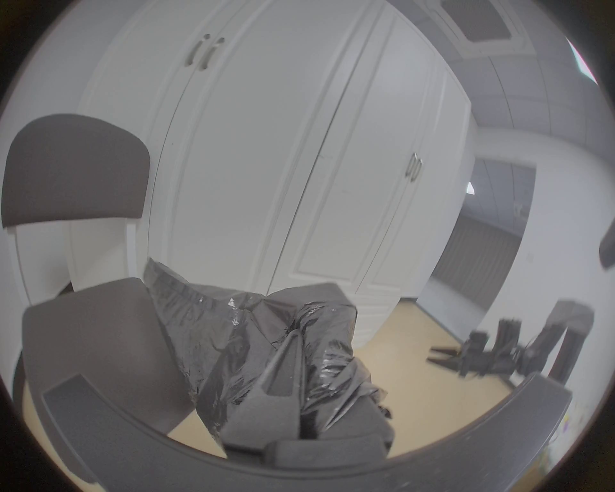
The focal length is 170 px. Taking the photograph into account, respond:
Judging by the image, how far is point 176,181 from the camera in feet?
1.111

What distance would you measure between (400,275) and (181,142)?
41.10 inches

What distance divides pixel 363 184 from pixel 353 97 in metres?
0.285

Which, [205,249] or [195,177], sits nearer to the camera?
[195,177]

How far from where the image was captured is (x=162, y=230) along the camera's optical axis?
14.47 inches

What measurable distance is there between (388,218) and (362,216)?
0.449 ft

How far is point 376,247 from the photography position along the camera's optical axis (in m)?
0.661

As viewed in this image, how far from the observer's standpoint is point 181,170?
1.092 ft

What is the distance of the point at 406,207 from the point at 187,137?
2.638 feet

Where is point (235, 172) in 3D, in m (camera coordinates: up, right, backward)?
(0.191, -0.181, -0.385)

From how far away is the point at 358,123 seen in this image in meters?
0.431

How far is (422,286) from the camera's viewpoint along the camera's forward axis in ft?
6.621

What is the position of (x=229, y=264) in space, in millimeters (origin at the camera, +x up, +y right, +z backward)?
(-52, -232, -476)

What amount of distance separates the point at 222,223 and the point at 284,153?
25.4 cm

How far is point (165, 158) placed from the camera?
0.305 meters

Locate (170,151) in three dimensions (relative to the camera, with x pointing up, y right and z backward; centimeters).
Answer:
(23.5, -33.5, -30.3)

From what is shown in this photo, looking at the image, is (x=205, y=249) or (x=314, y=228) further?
(x=314, y=228)

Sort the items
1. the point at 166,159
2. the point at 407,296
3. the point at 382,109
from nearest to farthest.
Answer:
the point at 166,159 → the point at 382,109 → the point at 407,296

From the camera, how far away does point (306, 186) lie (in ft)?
1.523

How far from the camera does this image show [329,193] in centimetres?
49.7

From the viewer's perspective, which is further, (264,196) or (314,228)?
(314,228)

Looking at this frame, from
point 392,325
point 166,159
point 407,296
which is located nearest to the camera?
point 166,159

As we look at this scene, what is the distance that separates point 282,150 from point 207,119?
21.2 cm
